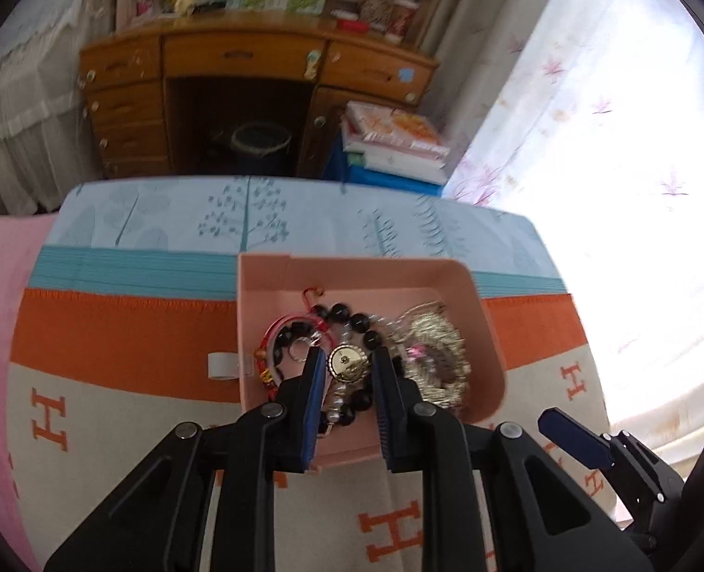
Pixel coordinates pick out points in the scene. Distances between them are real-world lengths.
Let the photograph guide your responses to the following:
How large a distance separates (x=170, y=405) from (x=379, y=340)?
156mm

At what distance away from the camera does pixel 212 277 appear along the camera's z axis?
21.2 centimetres

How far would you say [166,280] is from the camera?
0.197 metres

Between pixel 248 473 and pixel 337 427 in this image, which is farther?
pixel 337 427

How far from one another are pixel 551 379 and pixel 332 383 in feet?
0.806

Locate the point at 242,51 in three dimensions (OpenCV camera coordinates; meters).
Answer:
(-0.313, -0.664, 0.567)

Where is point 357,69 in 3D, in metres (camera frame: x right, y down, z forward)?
(0.016, -0.638, 0.672)

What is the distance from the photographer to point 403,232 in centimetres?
29.5

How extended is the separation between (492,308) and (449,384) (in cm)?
12.5

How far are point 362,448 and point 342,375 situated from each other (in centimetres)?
8.8

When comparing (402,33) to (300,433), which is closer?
(300,433)

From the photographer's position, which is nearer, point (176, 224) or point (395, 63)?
point (176, 224)

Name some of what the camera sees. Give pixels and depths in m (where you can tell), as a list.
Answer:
- pink box [358,274]: 0.216 m
- small round gold pendant [347,363]: 0.127 m
- red cord bracelet [283,325]
- bright curtained window [637,125]

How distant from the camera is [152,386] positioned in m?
0.156

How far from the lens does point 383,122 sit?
24.74 inches

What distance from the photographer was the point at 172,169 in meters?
0.875

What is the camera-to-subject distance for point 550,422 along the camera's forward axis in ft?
0.413

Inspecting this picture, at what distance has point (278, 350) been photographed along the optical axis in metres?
0.186
